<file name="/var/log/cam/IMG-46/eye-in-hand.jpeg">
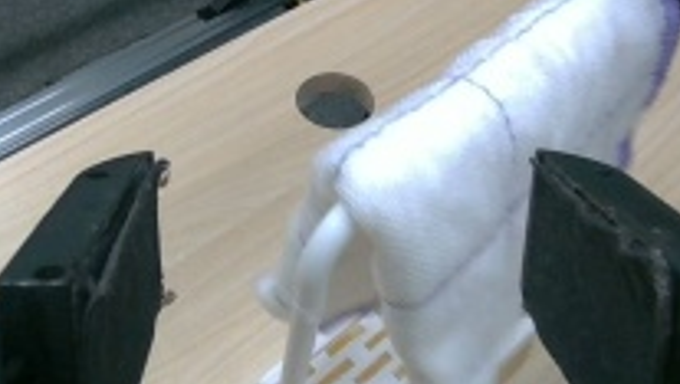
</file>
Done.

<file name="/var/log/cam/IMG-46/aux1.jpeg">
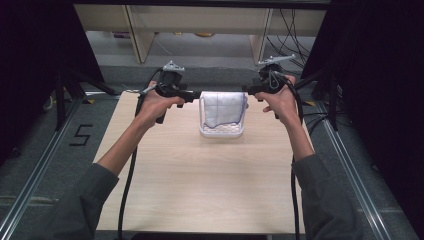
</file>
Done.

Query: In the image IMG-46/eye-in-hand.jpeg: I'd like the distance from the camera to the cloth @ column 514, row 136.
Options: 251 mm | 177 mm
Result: 177 mm
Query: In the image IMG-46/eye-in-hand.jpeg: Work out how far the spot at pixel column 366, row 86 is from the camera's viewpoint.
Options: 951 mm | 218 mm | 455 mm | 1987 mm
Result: 455 mm
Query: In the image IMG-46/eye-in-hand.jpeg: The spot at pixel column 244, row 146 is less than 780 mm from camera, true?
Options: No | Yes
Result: Yes
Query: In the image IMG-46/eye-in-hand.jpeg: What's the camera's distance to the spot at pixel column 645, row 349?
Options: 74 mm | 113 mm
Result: 74 mm
